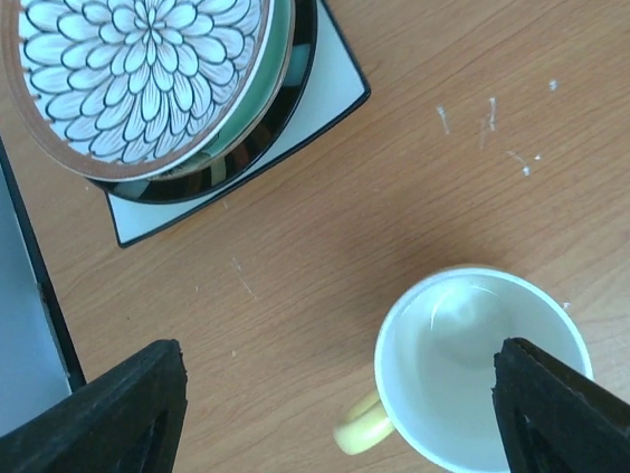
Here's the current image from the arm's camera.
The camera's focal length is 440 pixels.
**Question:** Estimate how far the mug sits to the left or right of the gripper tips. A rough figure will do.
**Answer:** right by 0.06 meters

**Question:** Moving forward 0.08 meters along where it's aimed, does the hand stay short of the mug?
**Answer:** yes

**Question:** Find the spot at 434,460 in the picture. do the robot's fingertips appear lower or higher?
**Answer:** higher

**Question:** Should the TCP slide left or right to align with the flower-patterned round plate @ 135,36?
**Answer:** left

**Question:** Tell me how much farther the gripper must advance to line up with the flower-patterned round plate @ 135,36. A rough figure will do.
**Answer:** 0.24 meters

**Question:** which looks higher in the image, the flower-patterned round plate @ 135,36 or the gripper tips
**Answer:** the flower-patterned round plate @ 135,36

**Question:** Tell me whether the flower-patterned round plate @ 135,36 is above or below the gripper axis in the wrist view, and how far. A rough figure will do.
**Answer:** up by 0.05 meters

